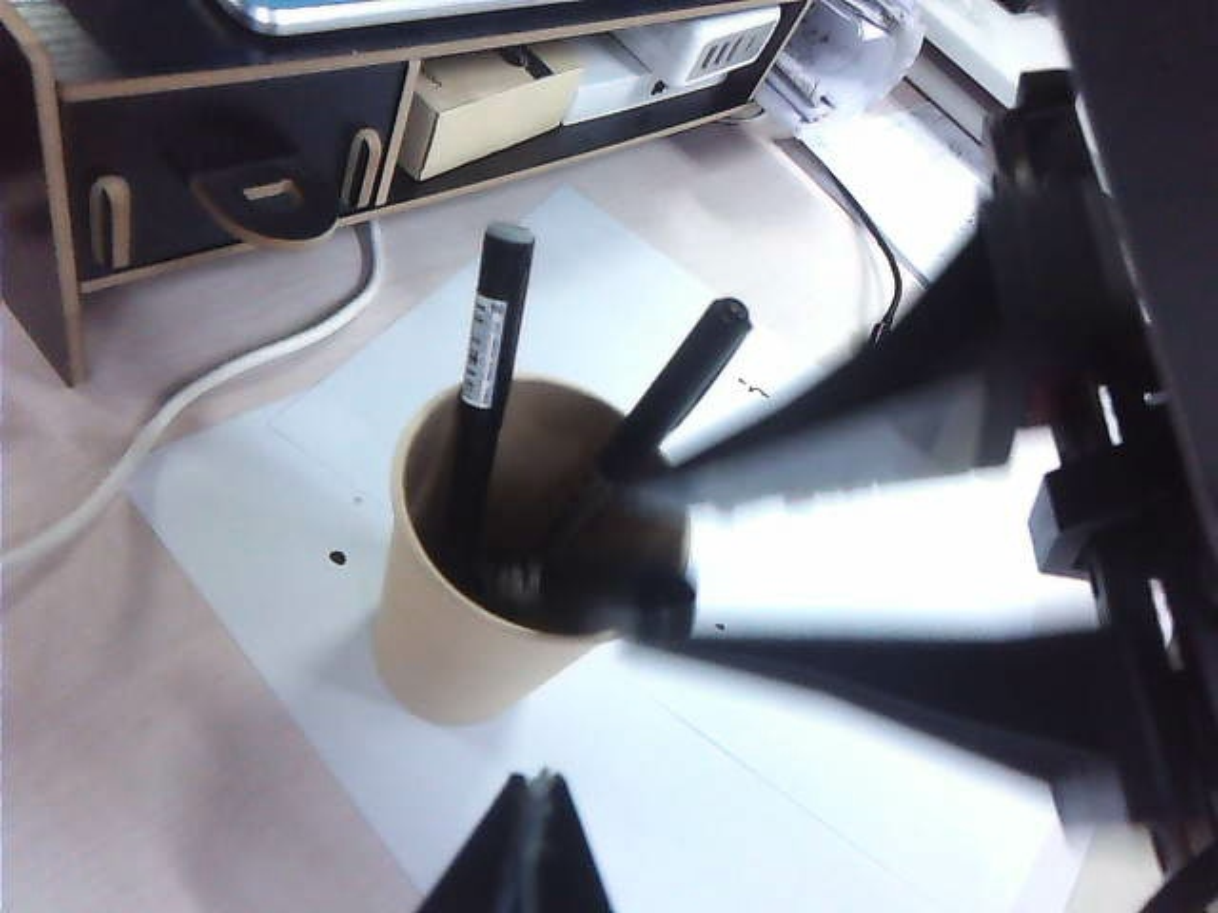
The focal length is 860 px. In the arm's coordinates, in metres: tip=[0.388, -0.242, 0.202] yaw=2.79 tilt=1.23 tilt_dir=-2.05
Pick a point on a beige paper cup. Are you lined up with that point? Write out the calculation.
Beige paper cup: pixel (453, 660)
Going straight down, the gripper lands: below the picture
Error right in the picture ≈ 0.002 m
Error up in the picture ≈ 0.064 m
Picture right, in the arm's axes = (cos(yaw), sin(yaw)) = (cos(2.79), sin(2.79)) = (-0.939, 0.344)
Picture up, in the arm's axes = (-sin(yaw), cos(yaw)) = (-0.344, -0.939)
Move = error right × picture right + error up × picture up = 0.002 × (-0.939, 0.344) + 0.064 × (-0.344, -0.939) = (-0.024, -0.059) m
New position = tip + move = (0.388, -0.242) + (-0.024, -0.059) = (0.364, -0.301) m
Distance to move = √((-0.024)² + (-0.059)²) = 0.064 m
Lined up (within 0.02 m)? 0.064 ≥ 0.02, so no
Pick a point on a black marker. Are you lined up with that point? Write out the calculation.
Black marker: pixel (509, 242)
Going straight down, the gripper lands: below the picture
Error right in the picture ≈ -0.011 m
Error up in the picture ≈ 0.129 m
Picture right, in the arm's axes = (cos(yaw), sin(yaw)) = (cos(2.79), sin(2.79)) = (-0.939, 0.344)
Picture up, in the arm's axes = (-sin(yaw), cos(yaw)) = (-0.344, -0.939)
Move = error right × picture right + error up × picture up = -0.011 × (-0.939, 0.344) + 0.129 × (-0.344, -0.939) = (-0.034, -0.125) m
New position = tip + move = (0.388, -0.242) + (-0.034, -0.125) = (0.354, -0.367) m
Distance to move = √((-0.034)² + (-0.125)²) = 0.130 m
Lined up (within 0.02 m)? 0.130 ≥ 0.02, so no
